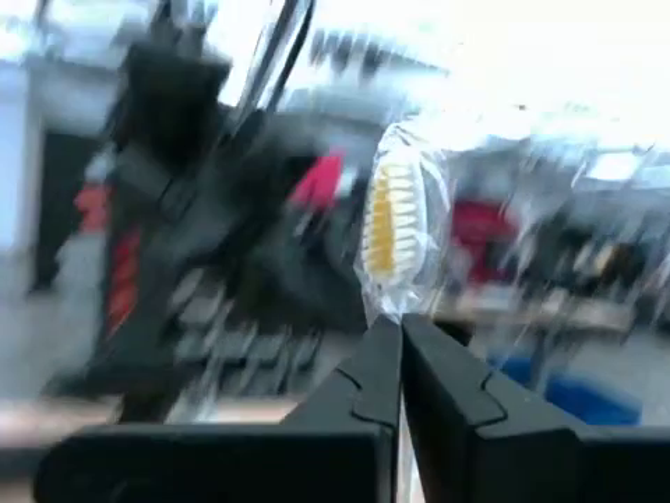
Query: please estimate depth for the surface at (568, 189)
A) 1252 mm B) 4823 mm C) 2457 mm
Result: B
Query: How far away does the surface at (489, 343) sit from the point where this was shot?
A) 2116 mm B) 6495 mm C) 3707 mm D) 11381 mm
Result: C
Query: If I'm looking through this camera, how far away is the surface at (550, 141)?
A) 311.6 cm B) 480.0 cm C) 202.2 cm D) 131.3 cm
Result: B
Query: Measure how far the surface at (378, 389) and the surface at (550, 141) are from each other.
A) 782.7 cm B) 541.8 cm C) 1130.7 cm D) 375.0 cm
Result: B
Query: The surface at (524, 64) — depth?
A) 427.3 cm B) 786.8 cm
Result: A
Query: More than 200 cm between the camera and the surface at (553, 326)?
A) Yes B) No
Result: A
